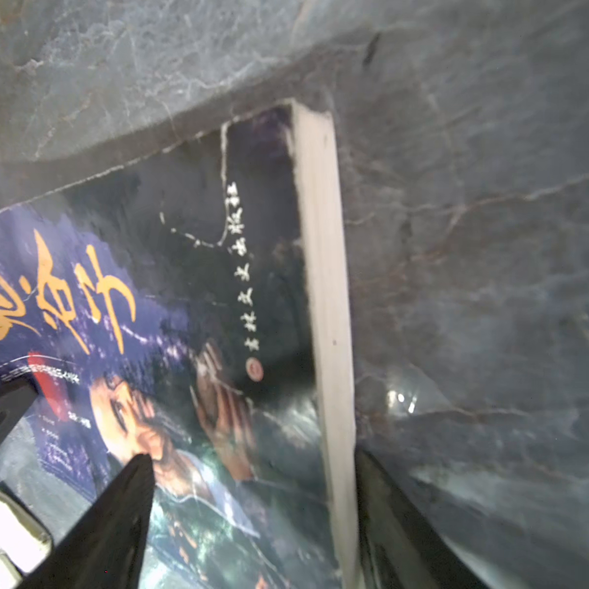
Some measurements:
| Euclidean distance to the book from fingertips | 0.057m |
